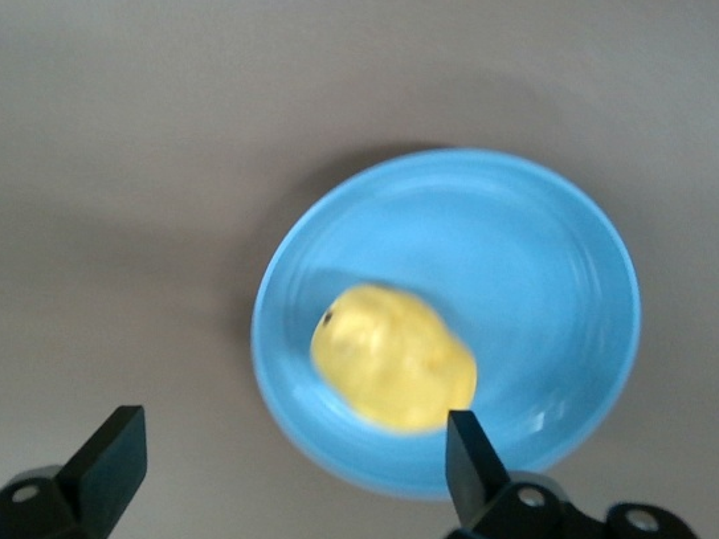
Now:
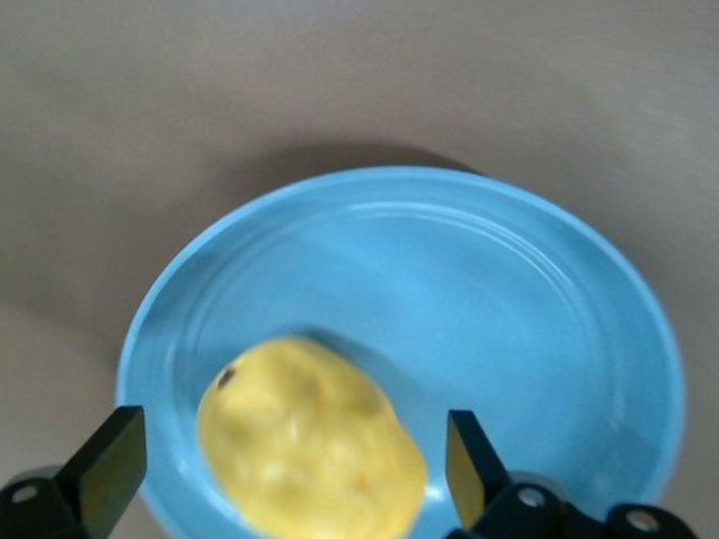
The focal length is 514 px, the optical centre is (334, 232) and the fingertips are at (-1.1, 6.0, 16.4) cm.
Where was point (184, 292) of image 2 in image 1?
[286, 269]
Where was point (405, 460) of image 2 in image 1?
[459, 350]
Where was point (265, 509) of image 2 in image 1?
[372, 395]
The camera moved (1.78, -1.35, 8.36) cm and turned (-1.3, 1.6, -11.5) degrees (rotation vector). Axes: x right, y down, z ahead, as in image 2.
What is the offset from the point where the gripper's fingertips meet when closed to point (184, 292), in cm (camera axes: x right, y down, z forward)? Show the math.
In image 1: (286, 269)
Lens distortion: small
With the camera's turn undone = (286, 269) rotated by (1.3, -1.6, 11.5) degrees = (266, 246)
Disparity in x = 266 - 184 = 82 px
Pixels from centre = 266 - 334 = -68 px
Depth = (focal length * move right - pixels from centre * move ahead) / disparity = (514 * 1.78 - (-68) * 8.36) / 82 = (914.92 - (-568.48)) / 82 = 1483.4 / 82 = 18.1 cm
Right of the camera = (x - centre x) * depth / focal length = (184 - 334) * 18.1 / 514 = -5.3 cm
Down from the camera = (y - centre y) * depth / focal length = (292 - 232) * 18.1 / 514 = 2.1 cm
Offset = (right, down, depth) - fingertips = (-5.3, 2.1, 18.1) - (-1.1, 6.0, 16.4) = (-4.2, -3.9, 1.7) cm
Is that point where the fingertips would close? no
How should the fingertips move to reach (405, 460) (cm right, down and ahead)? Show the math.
In image 1: (459, 350)
Lens distortion: small
With the camera's turn undone = (459, 350) rotated by (1.3, -1.6, 11.5) degrees = (419, 358)
Disparity in y = 358 - 460 = -102 px
Pixels from centre = 358 - 232 = 126 px
Depth = (focal length * move down - pixels from centre * move ahead) / disparity = (514 * (-1.35) - 126 * 8.36) / (-102) = (-693.9 - 1053.36) / (-102) = -1747.26 / (-102) = 17.1 cm
Right of the camera = (x - centre x) * depth / focal length = (405 - 334) * 17.1 / 514 = 2.4 cm
Down from the camera = (y - centre y) * depth / focal length = (460 - 232) * 17.1 / 514 = 7.6 cm
Offset = (right, down, depth) - fingertips = (2.4, 7.6, 17.1) - (-1.1, 6.0, 16.4) = (3.5, 1.6, 0.7) cm
Is that point where the fingertips would close? maybe
